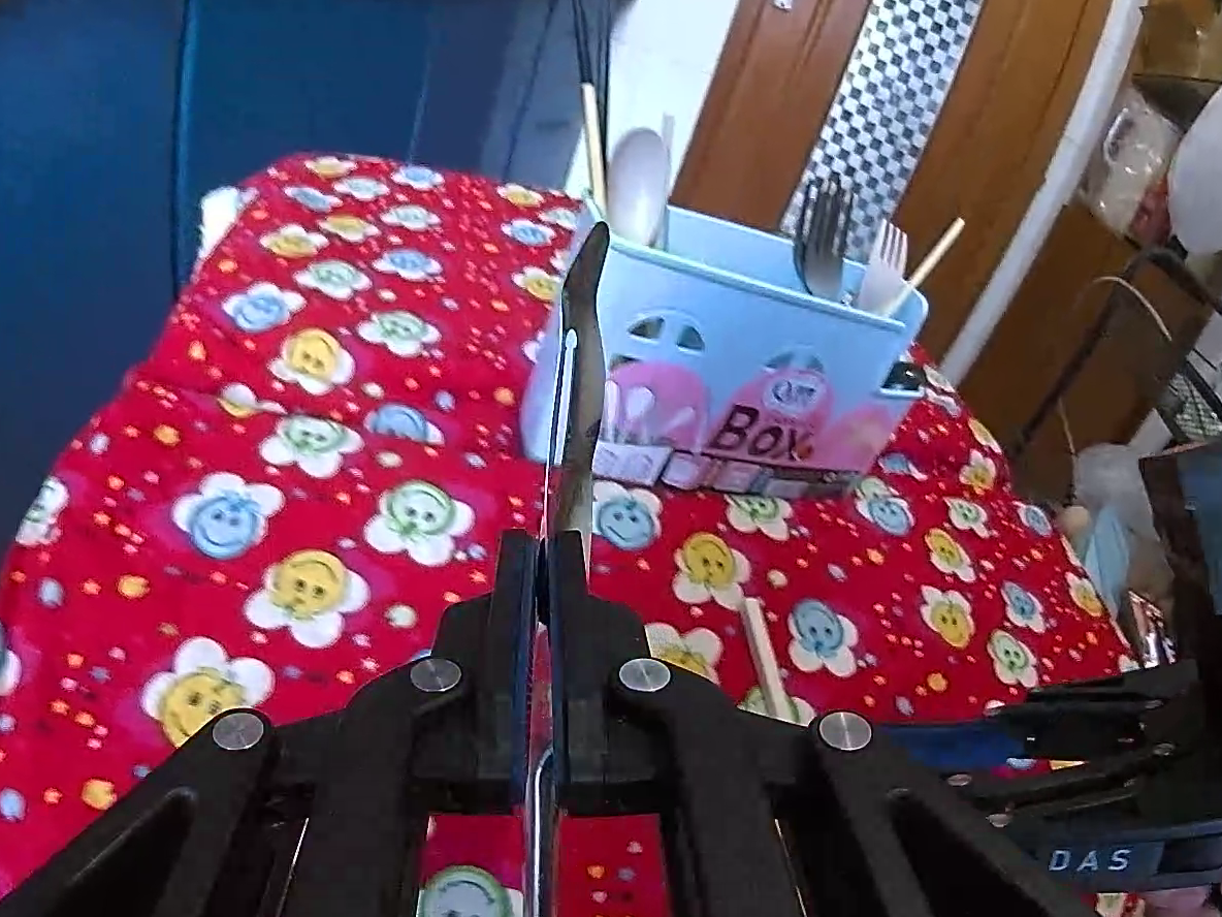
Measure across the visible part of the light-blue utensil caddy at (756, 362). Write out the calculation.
Actual size: about 12.6 cm
Opposite edges: (746, 491), (768, 233)
Apparent size = sqrt((768 - 746)^2 + (491 - 233)^2) = 259 px
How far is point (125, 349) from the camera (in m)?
0.659
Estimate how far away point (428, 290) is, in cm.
36.8
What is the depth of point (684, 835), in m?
0.052
